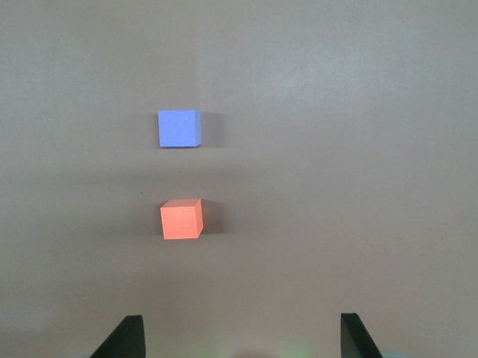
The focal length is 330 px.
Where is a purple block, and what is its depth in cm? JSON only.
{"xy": [178, 128], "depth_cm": 56.0}
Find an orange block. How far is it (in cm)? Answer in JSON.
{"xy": [182, 219], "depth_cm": 59.5}
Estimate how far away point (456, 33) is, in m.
0.58
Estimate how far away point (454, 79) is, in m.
0.60
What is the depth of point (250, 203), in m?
0.65
